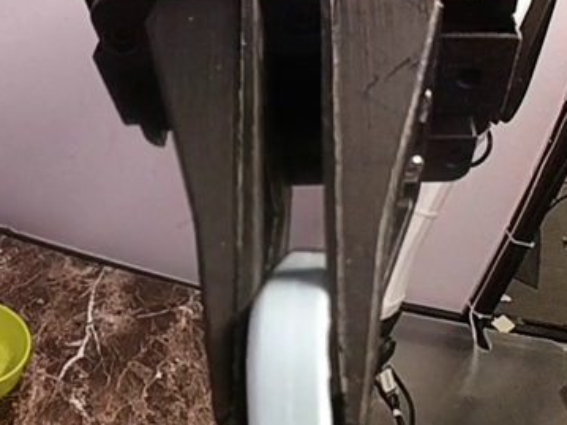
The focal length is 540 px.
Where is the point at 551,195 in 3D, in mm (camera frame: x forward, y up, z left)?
(662, 20, -357)

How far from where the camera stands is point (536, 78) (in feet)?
2.01

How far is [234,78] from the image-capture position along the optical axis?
92mm

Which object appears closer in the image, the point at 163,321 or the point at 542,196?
the point at 163,321

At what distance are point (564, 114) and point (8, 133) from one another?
2.408ft

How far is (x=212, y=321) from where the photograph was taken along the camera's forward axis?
8.5 centimetres

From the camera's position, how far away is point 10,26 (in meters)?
0.60

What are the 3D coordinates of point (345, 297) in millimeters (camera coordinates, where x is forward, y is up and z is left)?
(82, -13, -9)

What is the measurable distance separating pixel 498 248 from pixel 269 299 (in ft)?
2.34

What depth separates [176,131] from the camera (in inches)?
3.60

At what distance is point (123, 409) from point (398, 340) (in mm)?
370

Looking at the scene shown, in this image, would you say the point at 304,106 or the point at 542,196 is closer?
the point at 304,106

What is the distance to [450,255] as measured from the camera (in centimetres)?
73.7

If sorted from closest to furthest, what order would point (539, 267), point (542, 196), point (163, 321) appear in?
point (163, 321) → point (542, 196) → point (539, 267)

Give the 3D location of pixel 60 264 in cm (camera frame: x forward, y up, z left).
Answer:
(63.5, -6.7, 27.6)

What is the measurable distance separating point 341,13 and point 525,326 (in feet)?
2.73

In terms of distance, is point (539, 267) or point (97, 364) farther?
point (539, 267)

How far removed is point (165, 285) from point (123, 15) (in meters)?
0.59

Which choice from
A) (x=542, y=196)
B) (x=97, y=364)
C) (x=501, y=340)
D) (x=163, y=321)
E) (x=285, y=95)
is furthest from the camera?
(x=501, y=340)

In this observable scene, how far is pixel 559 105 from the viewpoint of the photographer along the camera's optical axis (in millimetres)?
625

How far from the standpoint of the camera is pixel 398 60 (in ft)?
0.29

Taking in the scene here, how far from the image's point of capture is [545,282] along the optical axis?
108.60 inches

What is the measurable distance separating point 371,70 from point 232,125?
0.03 metres
